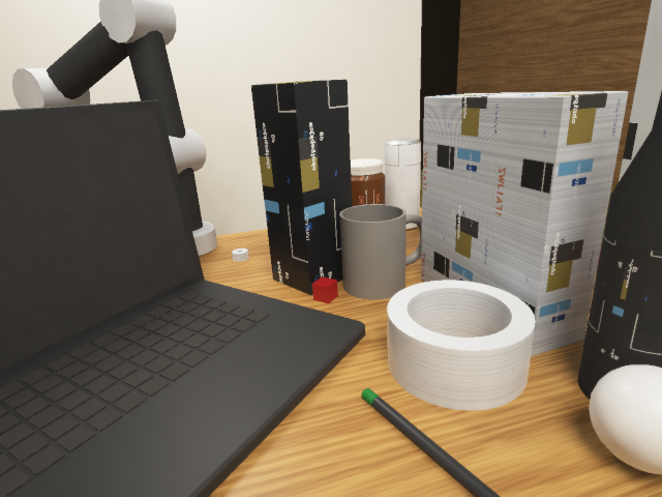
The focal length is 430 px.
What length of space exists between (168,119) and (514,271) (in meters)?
0.445

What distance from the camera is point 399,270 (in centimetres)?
44.7

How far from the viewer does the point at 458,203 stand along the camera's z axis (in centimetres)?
39.3

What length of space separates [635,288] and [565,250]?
70 millimetres

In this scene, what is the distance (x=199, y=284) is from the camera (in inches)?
18.91

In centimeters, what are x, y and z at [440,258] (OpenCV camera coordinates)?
(11.2, 1.0, 43.8)

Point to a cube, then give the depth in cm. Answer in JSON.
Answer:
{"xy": [325, 290], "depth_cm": 44.1}

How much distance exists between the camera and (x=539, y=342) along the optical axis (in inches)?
13.33

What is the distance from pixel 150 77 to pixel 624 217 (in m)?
0.515

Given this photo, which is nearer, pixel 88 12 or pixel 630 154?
pixel 88 12

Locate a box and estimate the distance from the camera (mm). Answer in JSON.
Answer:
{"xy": [304, 176], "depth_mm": 421}

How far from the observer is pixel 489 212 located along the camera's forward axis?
355 mm

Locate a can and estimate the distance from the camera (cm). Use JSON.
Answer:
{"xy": [403, 175], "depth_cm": 61.6}

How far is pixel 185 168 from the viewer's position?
0.565 m

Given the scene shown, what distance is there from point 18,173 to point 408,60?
79.5 centimetres

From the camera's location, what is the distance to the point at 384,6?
2.857 ft

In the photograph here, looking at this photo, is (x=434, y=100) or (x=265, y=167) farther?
(x=265, y=167)

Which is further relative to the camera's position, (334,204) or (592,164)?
(334,204)

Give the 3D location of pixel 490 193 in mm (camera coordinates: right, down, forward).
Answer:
(131, -45, 350)

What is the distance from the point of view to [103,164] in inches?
15.38
